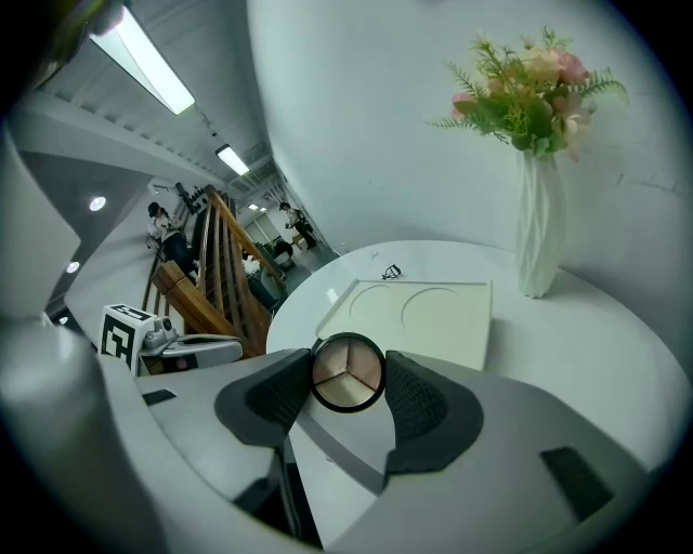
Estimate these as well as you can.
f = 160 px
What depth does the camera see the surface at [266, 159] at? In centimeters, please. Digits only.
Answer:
247.1
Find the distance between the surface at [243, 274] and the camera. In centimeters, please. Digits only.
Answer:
203.8
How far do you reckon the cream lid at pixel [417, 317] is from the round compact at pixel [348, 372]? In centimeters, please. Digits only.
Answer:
13.9
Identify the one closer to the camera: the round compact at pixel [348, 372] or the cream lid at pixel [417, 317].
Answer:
round compact
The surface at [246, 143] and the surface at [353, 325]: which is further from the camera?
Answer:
surface at [246, 143]
